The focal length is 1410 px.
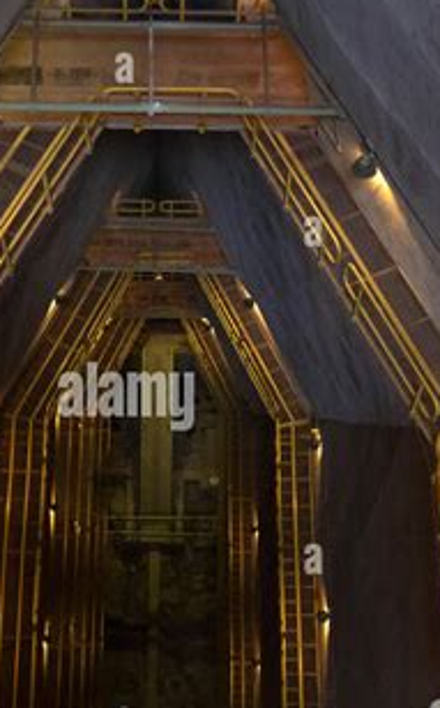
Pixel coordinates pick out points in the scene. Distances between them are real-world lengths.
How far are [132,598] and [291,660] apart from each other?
8.19 metres

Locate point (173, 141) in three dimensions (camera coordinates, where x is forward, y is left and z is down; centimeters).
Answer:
(2040, 67, -302)

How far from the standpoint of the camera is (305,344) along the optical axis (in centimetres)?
2023

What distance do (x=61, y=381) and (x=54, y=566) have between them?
11.5 ft

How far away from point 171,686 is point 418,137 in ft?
65.2

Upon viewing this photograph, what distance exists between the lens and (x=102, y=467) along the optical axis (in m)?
31.4

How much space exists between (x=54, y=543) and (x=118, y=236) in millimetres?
6412

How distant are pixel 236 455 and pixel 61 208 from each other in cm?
1259

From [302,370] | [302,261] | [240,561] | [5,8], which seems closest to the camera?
[5,8]

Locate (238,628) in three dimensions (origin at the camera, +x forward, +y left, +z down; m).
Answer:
(27.97, -0.38, 5.48)

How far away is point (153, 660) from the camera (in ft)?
97.9

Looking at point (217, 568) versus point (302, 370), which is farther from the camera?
point (217, 568)

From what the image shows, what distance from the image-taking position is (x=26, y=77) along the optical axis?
14.7m

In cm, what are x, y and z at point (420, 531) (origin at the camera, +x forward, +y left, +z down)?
(1516, -214, 190)

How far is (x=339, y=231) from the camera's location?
14.8 meters

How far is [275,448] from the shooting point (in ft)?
86.4

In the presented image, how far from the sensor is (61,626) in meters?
26.0

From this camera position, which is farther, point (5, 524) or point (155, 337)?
point (155, 337)

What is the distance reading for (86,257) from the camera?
2327 cm

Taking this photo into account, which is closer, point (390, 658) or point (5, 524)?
point (390, 658)

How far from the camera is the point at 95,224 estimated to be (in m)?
20.5

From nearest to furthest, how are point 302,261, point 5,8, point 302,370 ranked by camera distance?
point 5,8 → point 302,261 → point 302,370

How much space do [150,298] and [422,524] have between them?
46.8 ft
